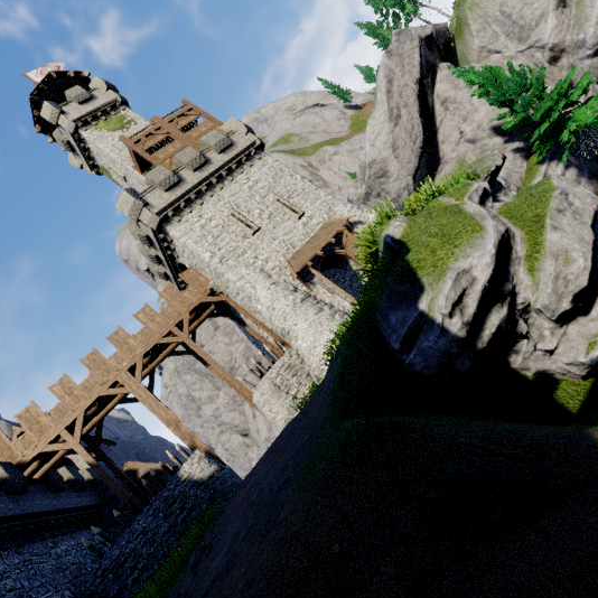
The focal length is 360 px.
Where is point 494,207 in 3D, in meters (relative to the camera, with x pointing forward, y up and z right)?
(8.31, 2.16, 4.60)

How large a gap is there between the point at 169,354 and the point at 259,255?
31.9ft

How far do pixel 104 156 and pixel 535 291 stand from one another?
114 feet

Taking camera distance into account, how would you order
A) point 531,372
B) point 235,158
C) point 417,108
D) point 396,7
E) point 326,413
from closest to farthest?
point 531,372 → point 326,413 → point 235,158 → point 417,108 → point 396,7

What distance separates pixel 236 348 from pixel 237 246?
1221 inches

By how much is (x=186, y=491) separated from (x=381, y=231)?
16755 millimetres

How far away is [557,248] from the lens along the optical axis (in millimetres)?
6364

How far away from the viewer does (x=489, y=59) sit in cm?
2920

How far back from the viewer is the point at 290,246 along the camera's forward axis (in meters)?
23.4

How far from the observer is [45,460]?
2095 centimetres

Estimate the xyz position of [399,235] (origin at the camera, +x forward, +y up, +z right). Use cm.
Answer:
(979, 176, 276)

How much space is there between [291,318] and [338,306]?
3.04m

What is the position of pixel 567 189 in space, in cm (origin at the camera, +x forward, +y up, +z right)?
(712, 222, 543)

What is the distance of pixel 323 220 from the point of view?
24.6 metres

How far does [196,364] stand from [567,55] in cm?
5731

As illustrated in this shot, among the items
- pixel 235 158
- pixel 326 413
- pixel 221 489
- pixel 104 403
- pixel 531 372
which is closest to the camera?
pixel 531 372

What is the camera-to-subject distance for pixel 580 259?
608 centimetres

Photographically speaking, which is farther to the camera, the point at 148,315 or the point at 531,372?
the point at 148,315

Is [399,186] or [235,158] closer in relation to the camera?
[235,158]

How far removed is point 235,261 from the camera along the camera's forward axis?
22.5 m

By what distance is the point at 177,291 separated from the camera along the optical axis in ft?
80.7

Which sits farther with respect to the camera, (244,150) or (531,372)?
(244,150)

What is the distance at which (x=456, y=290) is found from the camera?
6.46 meters
